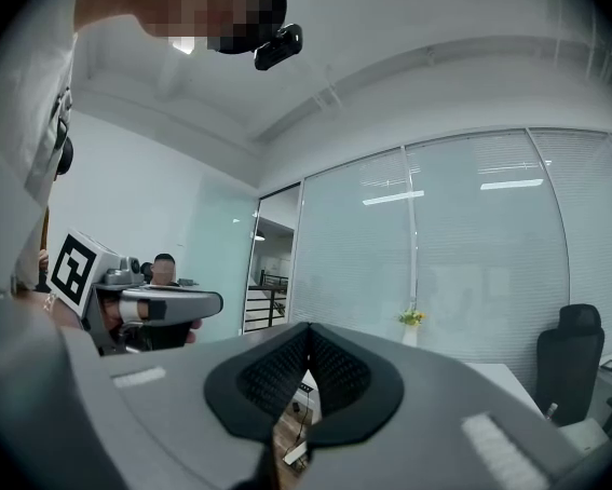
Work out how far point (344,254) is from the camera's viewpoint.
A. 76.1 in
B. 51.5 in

B.

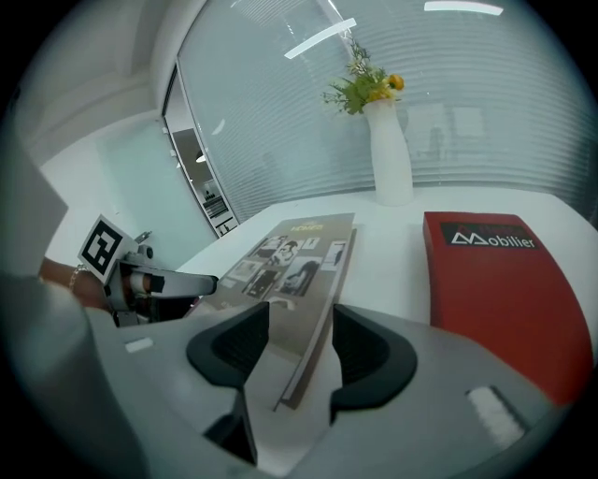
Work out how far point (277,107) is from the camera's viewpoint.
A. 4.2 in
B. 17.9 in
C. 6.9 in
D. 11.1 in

B.

